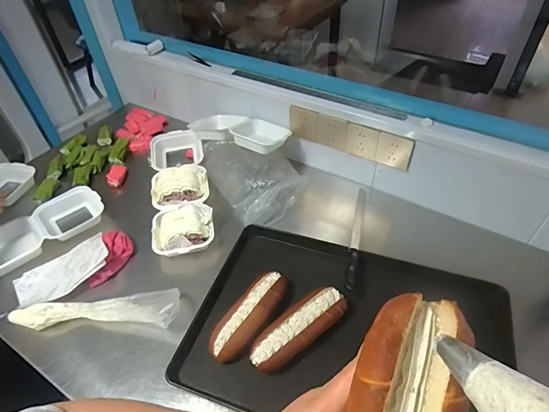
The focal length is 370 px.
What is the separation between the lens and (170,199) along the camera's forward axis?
908 mm

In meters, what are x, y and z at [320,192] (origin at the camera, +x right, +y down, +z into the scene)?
(0.135, -0.040, 1.059)

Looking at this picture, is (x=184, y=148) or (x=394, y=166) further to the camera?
(x=184, y=148)

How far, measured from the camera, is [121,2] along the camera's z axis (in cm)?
107.5

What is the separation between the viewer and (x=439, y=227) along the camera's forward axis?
0.97 metres

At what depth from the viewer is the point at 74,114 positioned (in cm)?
186.6

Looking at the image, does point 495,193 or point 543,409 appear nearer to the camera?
point 543,409

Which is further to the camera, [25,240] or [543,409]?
[25,240]

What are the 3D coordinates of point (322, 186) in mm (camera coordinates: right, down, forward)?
(140, -58, 1055)

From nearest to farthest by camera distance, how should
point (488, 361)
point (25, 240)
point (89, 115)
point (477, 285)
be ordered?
point (488, 361) → point (477, 285) → point (25, 240) → point (89, 115)

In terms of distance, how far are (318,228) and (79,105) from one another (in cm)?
148.6

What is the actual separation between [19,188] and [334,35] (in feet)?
6.29

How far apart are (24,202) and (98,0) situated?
22.86 inches

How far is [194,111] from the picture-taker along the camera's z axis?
1262 millimetres

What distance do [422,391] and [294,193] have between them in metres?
0.72

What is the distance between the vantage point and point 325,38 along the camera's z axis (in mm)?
2223

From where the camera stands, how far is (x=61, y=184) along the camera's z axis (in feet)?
3.19

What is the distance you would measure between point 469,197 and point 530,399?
2.752 ft

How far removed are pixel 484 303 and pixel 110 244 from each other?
2.677 ft

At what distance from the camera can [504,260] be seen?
0.90 m

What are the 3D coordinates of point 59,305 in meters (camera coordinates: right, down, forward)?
(-0.419, 0.194, 0.726)

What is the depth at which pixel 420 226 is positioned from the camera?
3.226 feet

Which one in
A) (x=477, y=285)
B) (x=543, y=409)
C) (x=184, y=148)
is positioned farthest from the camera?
(x=184, y=148)
